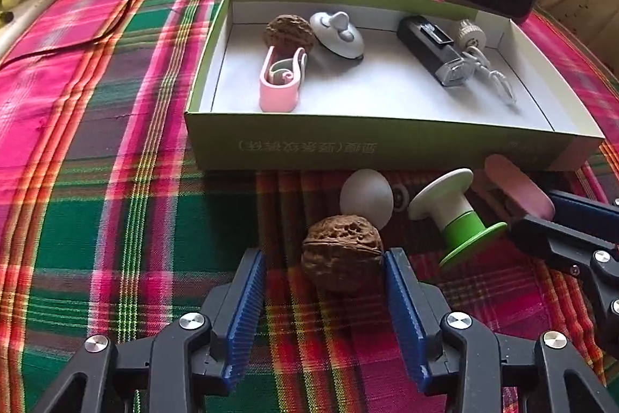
Should the white egg-shaped ball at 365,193 go down or up in the frame in order to reach the brown wrinkled walnut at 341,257?
A. down
B. up
A. down

Which way does the brown wrinkled walnut have to go in the picture to reach the green-sided box at 401,130? Up or down?
A. down
B. up
B. up

Does the width of the brown wrinkled walnut fall short of 60mm?
A. Yes
B. No
A. Yes

